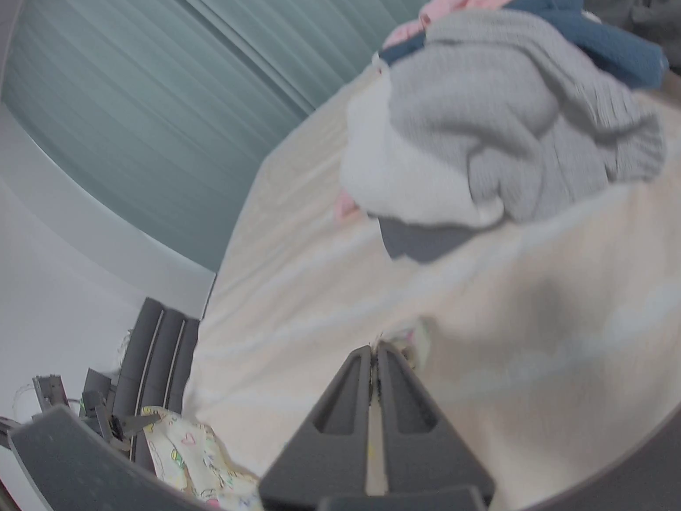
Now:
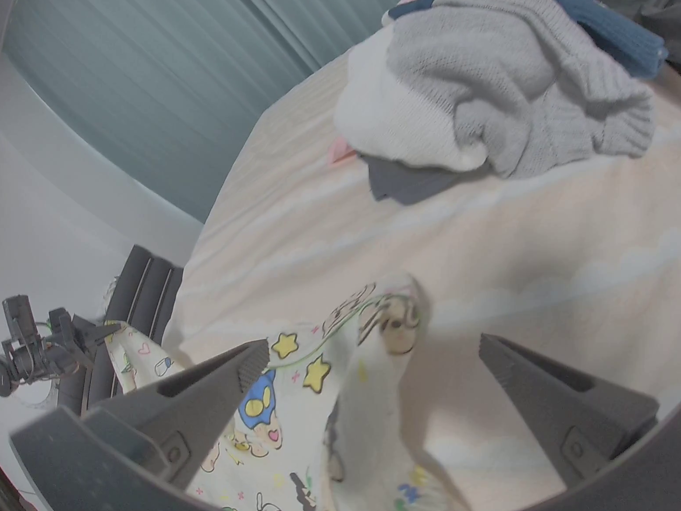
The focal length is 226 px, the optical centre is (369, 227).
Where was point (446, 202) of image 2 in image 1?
[466, 257]
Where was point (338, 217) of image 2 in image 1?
[354, 278]
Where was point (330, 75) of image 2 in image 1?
[325, 119]
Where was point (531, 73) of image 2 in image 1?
[538, 110]
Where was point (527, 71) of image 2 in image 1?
[535, 109]
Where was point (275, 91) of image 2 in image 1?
[273, 137]
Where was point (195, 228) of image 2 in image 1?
[207, 280]
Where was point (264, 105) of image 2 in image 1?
[264, 151]
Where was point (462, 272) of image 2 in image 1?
[492, 334]
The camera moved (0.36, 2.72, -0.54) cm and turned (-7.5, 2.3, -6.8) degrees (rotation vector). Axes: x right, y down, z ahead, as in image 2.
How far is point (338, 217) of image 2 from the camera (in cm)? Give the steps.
In image 1: (354, 278)
Lens distortion: small
Without the rotation = (354, 278) rotated by (7.5, -2.3, 6.8) degrees = (341, 245)
Parallax in y = 245 - 217 = 28 px
Pixels from centre = 245 - 227 = 18 px
Depth = (focal length × move down - pixels from centre × move ahead) / parallax = (226 × 2.72 - 18 × (-0.54)) / 28 = (614.72 - (-9.72)) / 28 = 624.44 / 28 = 22.3 cm
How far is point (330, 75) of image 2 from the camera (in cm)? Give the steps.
In image 1: (325, 119)
Lens distortion: too large to triangulate
Depth ≈ 58.7 cm
